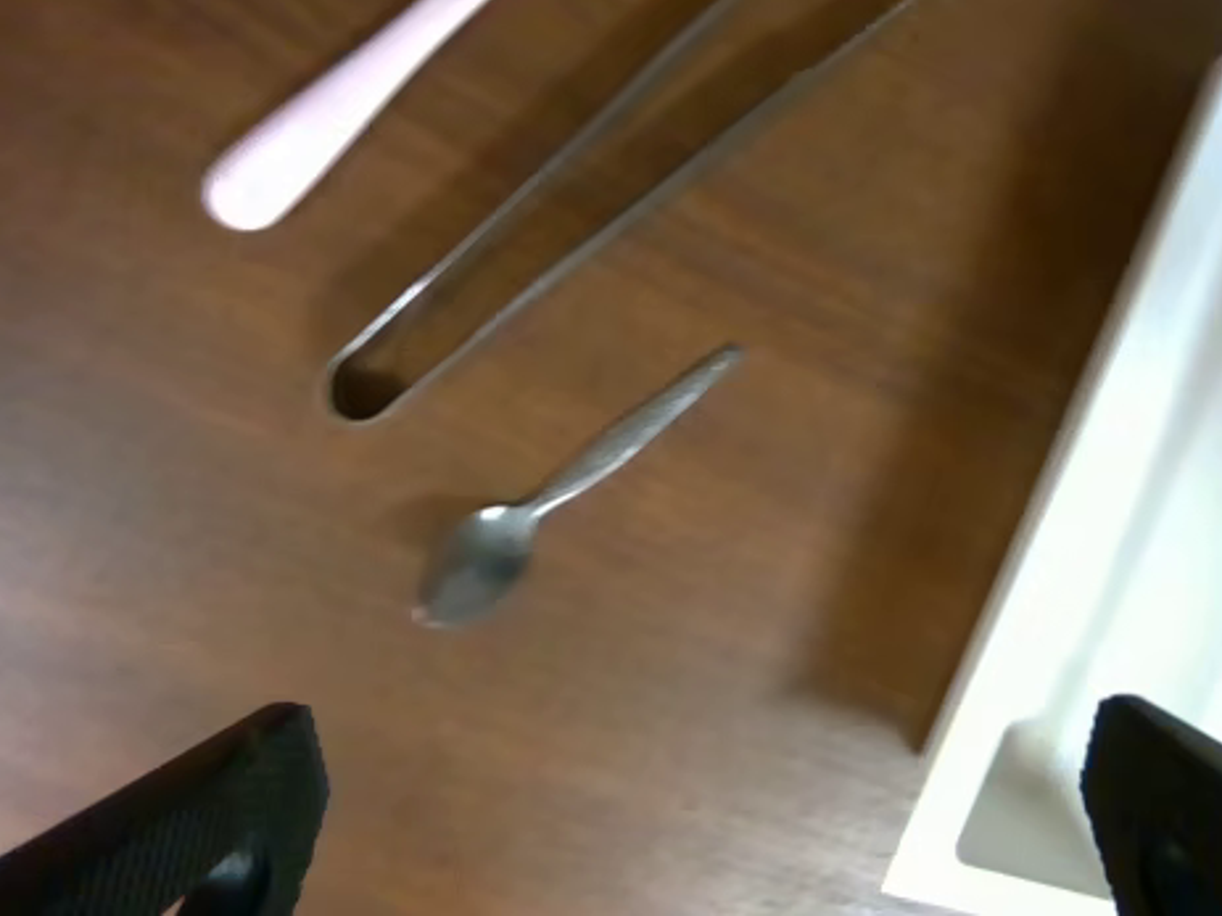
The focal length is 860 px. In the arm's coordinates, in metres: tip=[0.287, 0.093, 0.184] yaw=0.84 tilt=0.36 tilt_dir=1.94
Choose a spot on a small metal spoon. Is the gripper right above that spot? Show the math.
Small metal spoon: pixel (486, 555)
Spot straight below the gripper: (607, 466)
Error right in the picture: about -0.039 m
Error up in the picture: about -0.030 m
Picture right, in the arm's axes = (cos(yaw), sin(yaw)) = (cos(0.84), sin(0.84)) = (0.667, 0.745)
Picture up, in the arm's axes = (-sin(yaw), cos(yaw)) = (-0.745, 0.667)
Move = error right * picture right + error up * picture up = -0.039 * (0.667, 0.745) + (-0.030) * (-0.745, 0.667) = (-0.004, -0.049) m
Goal = tip + move = (0.287, 0.093) + (-0.004, -0.049) = (0.283, 0.044) m
Length of the move = sqrt((-0.004)^2 + (-0.049)^2) = 0.049 m
Lined up (within 0.02 m)? 0.049 >= 0.02, so no
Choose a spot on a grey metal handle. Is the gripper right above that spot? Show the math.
Grey metal handle: pixel (645, 423)
Spot straight below the gripper: (607, 466)
Error right in the picture: about 0.013 m
Error up in the picture: about 0.014 m
Picture right, in the arm's axes = (cos(yaw), sin(yaw)) = (cos(0.84), sin(0.84)) = (0.667, 0.745)
Picture up, in the arm's axes = (-sin(yaw), cos(yaw)) = (-0.745, 0.667)
Move = error right * picture right + error up * picture up = 0.013 * (0.667, 0.745) + 0.014 * (-0.745, 0.667) = (-0.002, 0.019) m
Goal = tip + move = (0.287, 0.093) + (-0.002, 0.019) = (0.285, 0.112) m
Length of the move = sqrt((-0.002)^2 + 0.019^2) = 0.019 m
Lined up (within 0.02 m)? 0.019 < 0.02, so yes
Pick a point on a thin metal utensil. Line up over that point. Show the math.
Thin metal utensil: pixel (803, 80)
Spot straight below the gripper: (607, 466)
Error right in the picture: about 0.066 m
Error up in the picture: about 0.127 m
Picture right, in the arm's axes = (cos(yaw), sin(yaw)) = (cos(0.84), sin(0.84)) = (0.667, 0.745)
Picture up, in the arm's axes = (-sin(yaw), cos(yaw)) = (-0.745, 0.667)
Move = error right * picture right + error up * picture up = 0.066 * (0.667, 0.745) + 0.127 * (-0.745, 0.667) = (-0.051, 0.134) m
Goal = tip + move = (0.287, 0.093) + (-0.051, 0.134) = (0.236, 0.227) m
Length of the move = sqrt((-0.051)^2 + 0.134^2) = 0.143 m
Already lined up (within 0.02 m)? 0.143 >= 0.02, so no
